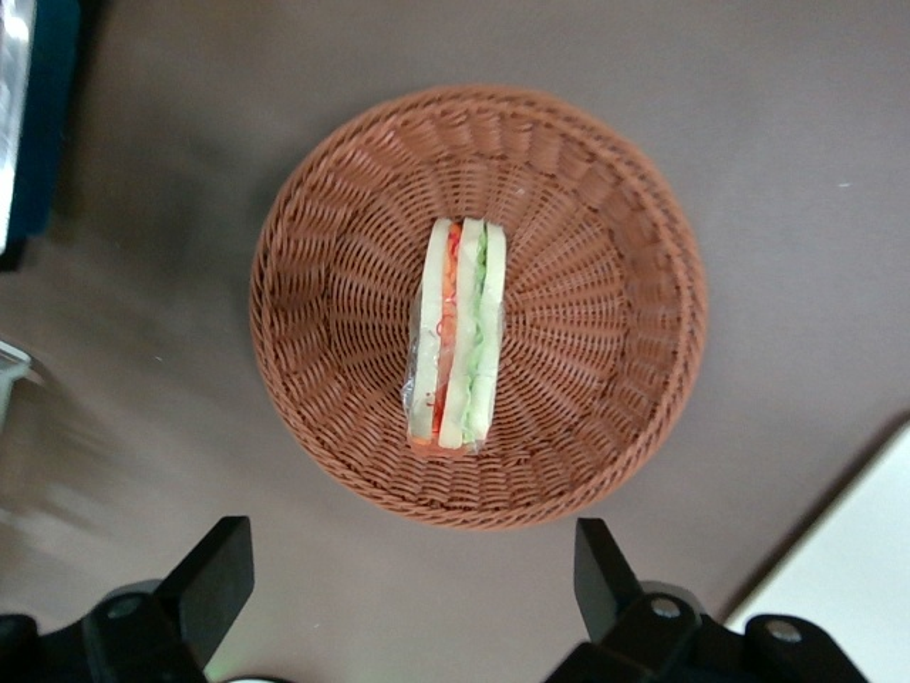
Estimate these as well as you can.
Is the strip of image to the left of the basket located at (597, 214) narrower than the strip to its right?
Options: yes | no
-> no
Hit the basket located at (597, 214) sideways toward the nearest side edge of the frame. Which way is that, left or right?
Options: right | left
-> right
